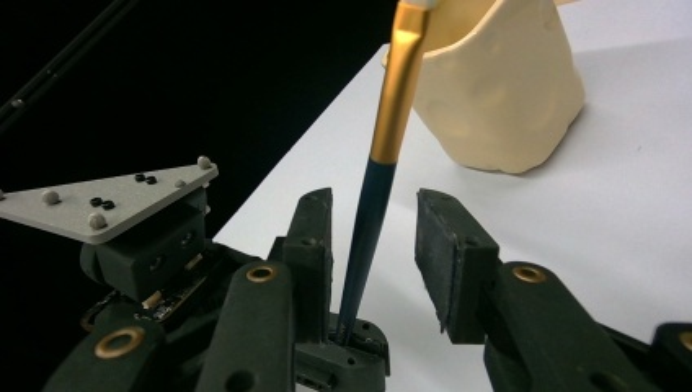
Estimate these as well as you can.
Q1. Can you tell me which is farther away, the spot at (x=554, y=242) or the spot at (x=288, y=224)? Answer in JSON.
A1. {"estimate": "spot at (x=288, y=224)"}

Q2. What's the distance to the spot at (x=495, y=136) from the camera position in centimetres? Answer in JSON.
A2. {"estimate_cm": 21.8}

Q3. What's the length of the vector from the spot at (x=201, y=177) to the spot at (x=288, y=224) in centimetres? Answer in JSON.
A3. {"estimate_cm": 26.3}

Q4. Please tell me the depth of the spot at (x=464, y=363) as seen from the camera. Answer in centimetres. Answer in JSON.
A4. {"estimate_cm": 19.0}

Q5. What's the z-distance of the spot at (x=201, y=177) from the camera in centimetres? Answer in JSON.
A5. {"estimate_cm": 16.1}

Q6. Which is further off, the spot at (x=310, y=257) or the spot at (x=286, y=177)? Answer in JSON.
A6. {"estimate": "spot at (x=286, y=177)"}

